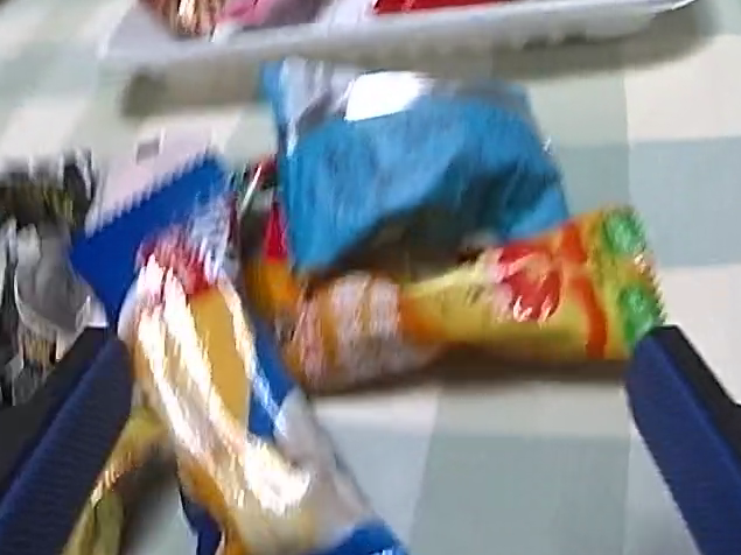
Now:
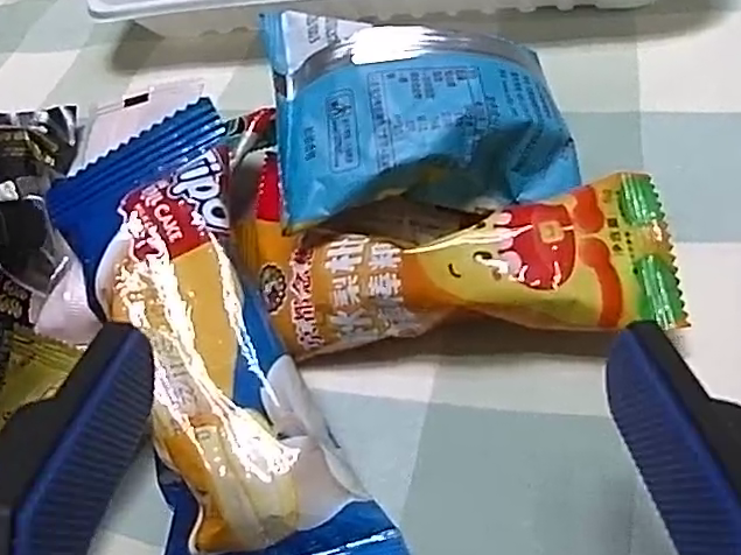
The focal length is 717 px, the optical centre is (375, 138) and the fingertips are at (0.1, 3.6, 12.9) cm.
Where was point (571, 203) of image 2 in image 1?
[557, 238]
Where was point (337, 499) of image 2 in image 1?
[348, 522]
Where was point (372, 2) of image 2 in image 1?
[368, 46]
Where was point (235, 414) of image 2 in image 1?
[251, 447]
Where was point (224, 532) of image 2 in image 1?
out of view
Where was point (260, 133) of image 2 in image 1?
[266, 180]
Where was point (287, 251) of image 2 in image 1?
[295, 292]
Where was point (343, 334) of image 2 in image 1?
[350, 369]
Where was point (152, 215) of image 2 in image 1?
[168, 260]
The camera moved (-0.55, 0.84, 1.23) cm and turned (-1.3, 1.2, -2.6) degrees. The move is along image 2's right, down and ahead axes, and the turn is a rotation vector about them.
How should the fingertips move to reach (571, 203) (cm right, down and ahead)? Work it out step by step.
Match in image 1: (557, 238)
Lens distortion: small
Without the rotation = (557, 238) rotated by (1.3, -1.2, 2.6) degrees = (536, 229)
Parallax in x = 536 − 571 = -35 px
Pixels from centre = 536 − 375 = 161 px
Depth = (focal length × move right − pixels from centre × move ahead) / parallax = (717 × (-0.55) − 161 × 1.23) / (-35) = (-394.35 − 198.03) / (-35) = -592.38 / (-35) = 16.9 cm
Right of the camera = (x − centre x) × depth / focal length = (571 − 375) × 16.9 / 717 = 4.6 cm
Down from the camera = (y − centre y) × depth / focal length = (203 − 138) × 16.9 / 717 = 1.5 cm
Offset = (right, down, depth) − fingertips = (4.6, 1.5, 16.9) − (0.1, 3.6, 12.9) = (4.5, -2.1, 4.0) cm
Would the fingertips close on that exact spot? no
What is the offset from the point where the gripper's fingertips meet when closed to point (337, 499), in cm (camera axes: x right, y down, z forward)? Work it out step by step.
Match in image 1: (348, 522)
Lens distortion: too large to triangulate
Depth ≈ 14.5 cm
Right of the camera ≈ -0.8 cm
Down from the camera ≈ 8.1 cm
Offset = (right, down, depth) − fingertips = (-0.8, 8.1, 14.5) − (0.1, 3.6, 12.9) = (-0.9, 4.5, 1.6) cm
Would the fingertips close on that exact spot? no
